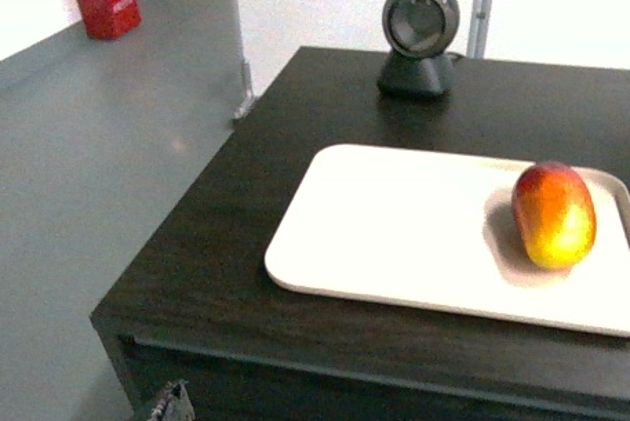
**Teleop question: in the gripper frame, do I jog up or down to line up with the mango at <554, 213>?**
down

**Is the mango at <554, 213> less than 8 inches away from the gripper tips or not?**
nope

